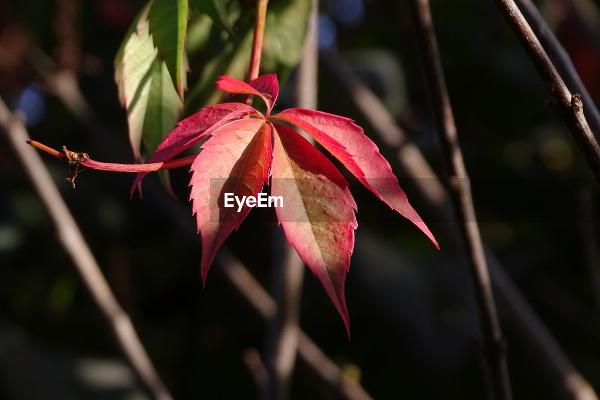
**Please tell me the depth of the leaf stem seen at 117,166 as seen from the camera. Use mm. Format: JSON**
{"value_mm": 285}

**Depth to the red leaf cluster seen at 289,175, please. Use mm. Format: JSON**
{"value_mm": 305}

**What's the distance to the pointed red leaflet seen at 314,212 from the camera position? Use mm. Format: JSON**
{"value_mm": 298}

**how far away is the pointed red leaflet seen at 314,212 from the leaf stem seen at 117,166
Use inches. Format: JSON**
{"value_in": 3}

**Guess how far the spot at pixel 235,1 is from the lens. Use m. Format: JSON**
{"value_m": 0.37}

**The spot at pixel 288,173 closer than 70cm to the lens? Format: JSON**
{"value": true}

